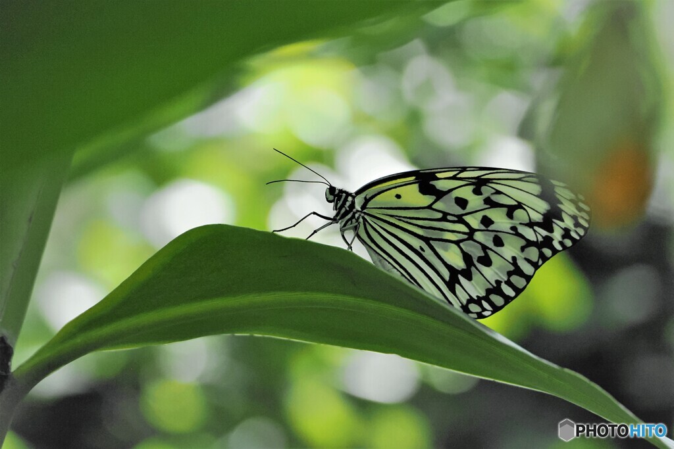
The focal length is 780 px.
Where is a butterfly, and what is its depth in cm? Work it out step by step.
Location: (459, 229)
Edges: (278, 229), (580, 237)
Apparent size = √((580 - 278)² + (237 - 229)²) = 302 px
Real size ≈ 8.7 cm
Distance from the camera = focal length · real size / apparent size = 780 · 8.7 / 302 = 22.5 cm
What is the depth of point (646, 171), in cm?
30.9
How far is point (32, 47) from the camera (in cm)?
11.9
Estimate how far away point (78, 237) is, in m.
0.331
